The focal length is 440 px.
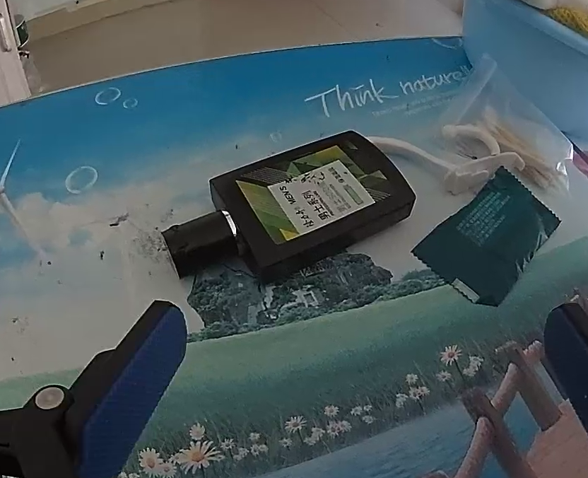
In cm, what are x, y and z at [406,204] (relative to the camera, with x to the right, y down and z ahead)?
(5.4, -1.6, 20.6)

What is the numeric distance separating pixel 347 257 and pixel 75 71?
130.1 cm

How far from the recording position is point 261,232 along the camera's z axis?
7.43 inches

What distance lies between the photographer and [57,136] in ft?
0.83

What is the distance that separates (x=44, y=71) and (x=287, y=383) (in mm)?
1400

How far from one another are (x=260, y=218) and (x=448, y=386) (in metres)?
0.11

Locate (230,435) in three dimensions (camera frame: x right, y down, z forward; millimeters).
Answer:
(-27, 78, 160)

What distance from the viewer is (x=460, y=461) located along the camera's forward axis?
0.15 meters

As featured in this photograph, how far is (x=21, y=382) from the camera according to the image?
16.3 cm

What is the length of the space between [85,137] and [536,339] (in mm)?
286

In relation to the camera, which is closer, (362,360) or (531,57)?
(362,360)

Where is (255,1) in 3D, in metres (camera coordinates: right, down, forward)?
(-0.173, -0.887, 1.468)

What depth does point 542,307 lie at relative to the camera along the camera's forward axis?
0.20m

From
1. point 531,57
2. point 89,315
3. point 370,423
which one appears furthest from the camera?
point 531,57

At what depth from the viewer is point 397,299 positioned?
0.20 metres

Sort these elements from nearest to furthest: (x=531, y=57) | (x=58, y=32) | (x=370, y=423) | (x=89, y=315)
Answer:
(x=370, y=423), (x=89, y=315), (x=531, y=57), (x=58, y=32)

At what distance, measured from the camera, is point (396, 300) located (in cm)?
19.8

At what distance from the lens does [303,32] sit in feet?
4.45

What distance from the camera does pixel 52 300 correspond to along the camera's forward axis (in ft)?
0.62

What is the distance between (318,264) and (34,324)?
0.14 m

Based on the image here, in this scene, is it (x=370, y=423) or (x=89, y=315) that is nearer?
(x=370, y=423)

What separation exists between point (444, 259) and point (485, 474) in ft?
0.35

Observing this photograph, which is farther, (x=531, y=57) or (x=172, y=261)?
(x=531, y=57)
